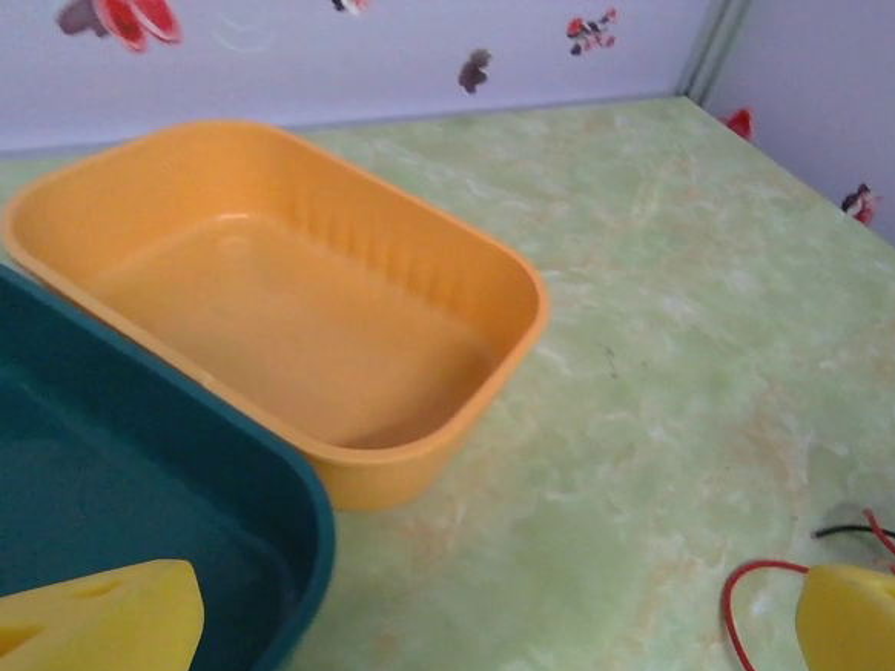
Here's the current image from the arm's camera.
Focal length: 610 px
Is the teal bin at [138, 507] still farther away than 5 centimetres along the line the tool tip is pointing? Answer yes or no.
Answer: Yes
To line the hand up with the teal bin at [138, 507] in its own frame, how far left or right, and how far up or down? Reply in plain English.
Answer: Move 15.3 centimetres left and 10.3 centimetres down.
